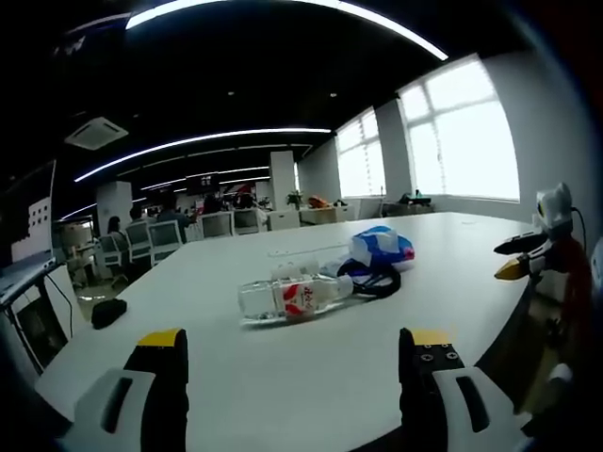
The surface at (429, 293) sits twenty-nine centimetres from the camera.
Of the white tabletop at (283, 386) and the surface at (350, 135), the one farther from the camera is the surface at (350, 135).
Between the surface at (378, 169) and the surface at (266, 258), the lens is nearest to the surface at (266, 258).
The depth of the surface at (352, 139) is four hundred thirty-eight centimetres.
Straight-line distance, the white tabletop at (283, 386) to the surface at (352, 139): five hundred fourteen centimetres.
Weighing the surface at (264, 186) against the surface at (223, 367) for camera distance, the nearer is the surface at (223, 367).
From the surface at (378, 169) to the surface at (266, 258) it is three hundred eighty-two centimetres.
